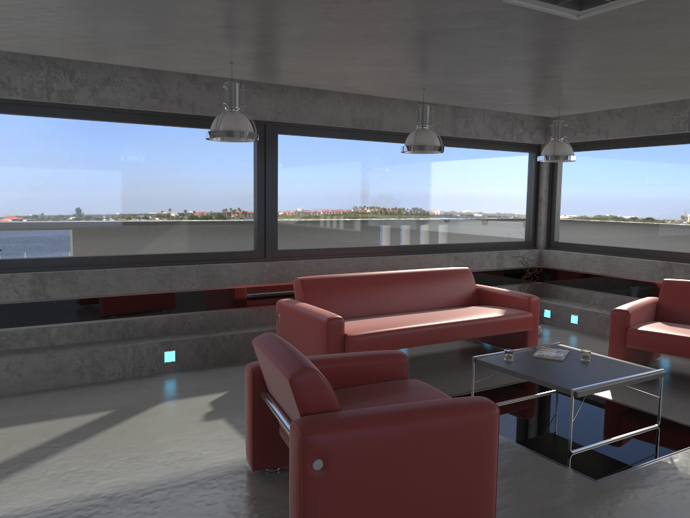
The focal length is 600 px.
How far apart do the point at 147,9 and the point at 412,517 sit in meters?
2.90

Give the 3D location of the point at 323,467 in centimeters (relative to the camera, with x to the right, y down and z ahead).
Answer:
(-9, 91, 261)

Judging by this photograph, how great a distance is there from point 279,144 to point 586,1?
396 cm

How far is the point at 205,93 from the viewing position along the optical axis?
590cm

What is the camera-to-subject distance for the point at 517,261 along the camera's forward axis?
8378 mm

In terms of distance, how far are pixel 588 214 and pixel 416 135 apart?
3.93 meters

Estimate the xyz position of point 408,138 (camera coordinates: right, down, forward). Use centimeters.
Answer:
(57, -107, 532)

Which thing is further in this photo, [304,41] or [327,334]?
[327,334]

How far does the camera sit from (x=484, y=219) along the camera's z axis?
819cm

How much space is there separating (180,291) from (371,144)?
2842mm

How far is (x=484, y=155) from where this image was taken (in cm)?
808

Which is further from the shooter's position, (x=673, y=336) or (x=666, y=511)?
(x=673, y=336)

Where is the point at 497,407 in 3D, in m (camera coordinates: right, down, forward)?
(0.75, 0.73, 2.94)

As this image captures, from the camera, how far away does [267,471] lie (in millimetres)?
3626

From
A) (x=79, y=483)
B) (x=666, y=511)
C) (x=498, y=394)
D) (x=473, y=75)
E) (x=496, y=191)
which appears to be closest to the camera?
(x=666, y=511)

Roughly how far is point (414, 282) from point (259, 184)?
1966 millimetres

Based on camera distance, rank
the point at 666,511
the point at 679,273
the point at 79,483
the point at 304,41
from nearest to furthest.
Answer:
the point at 666,511 < the point at 79,483 < the point at 304,41 < the point at 679,273

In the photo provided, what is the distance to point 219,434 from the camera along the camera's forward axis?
165 inches

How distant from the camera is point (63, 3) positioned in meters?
3.10

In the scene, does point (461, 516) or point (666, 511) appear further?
point (666, 511)

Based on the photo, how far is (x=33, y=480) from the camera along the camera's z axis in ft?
11.4

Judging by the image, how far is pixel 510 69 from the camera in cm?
450

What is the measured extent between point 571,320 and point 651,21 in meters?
5.10
